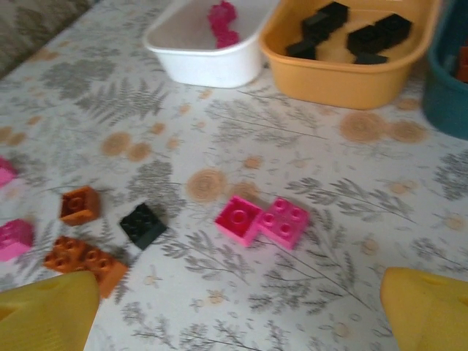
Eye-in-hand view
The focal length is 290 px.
Input: The pink brick @ column 17, row 235 closer than 0.2 m to the fingertips?
Output: Nope
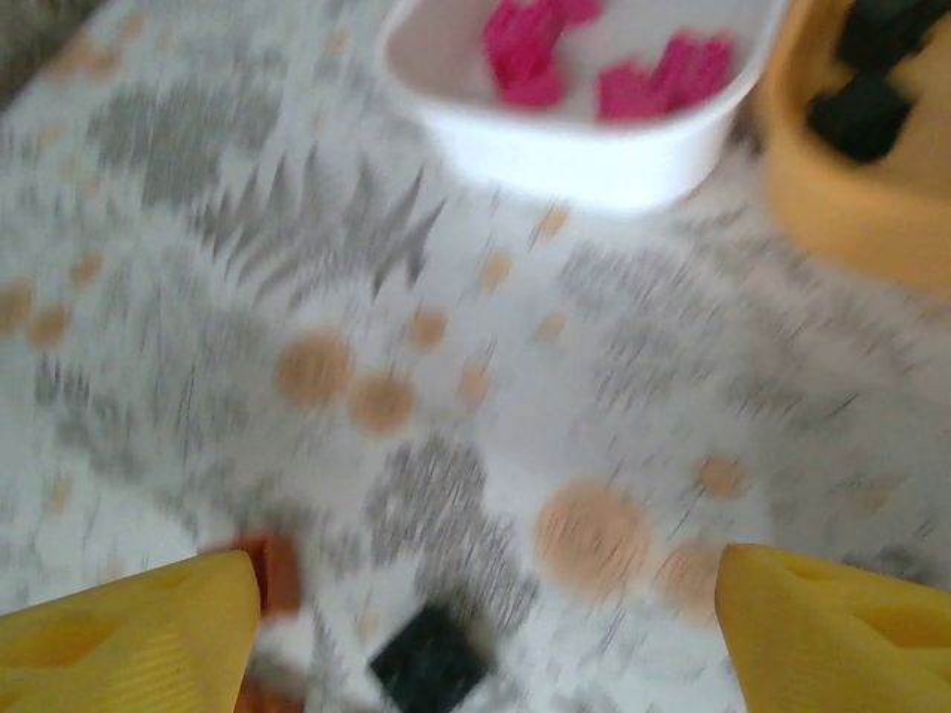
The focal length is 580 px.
Input: The white tray @ column 556, row 155 closer than 0.095 m to the fingertips?
Output: Nope
